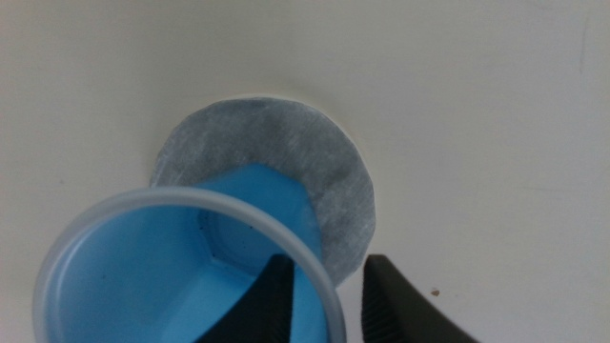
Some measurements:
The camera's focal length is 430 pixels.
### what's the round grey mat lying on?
it's lying flat on a pale, off-white surface.

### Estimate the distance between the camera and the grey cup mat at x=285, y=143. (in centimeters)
16.9 cm.

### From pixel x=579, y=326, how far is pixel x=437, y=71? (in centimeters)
12.1 cm.

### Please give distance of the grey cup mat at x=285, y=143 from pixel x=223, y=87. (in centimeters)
3.3 cm.

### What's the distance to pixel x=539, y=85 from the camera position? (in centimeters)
16.0 cm.

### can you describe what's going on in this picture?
a blue cup-like object with a pale rim is seen from above, close to the camera, with a round grey mat partly behind it. dark gripper fingers show at the bottom edge, by the cup's rim. everything is over a plain, pale surface with a few small specks.

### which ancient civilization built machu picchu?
the inca built machu picchu in the 15th century.

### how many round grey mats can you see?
there's one round grey mat.

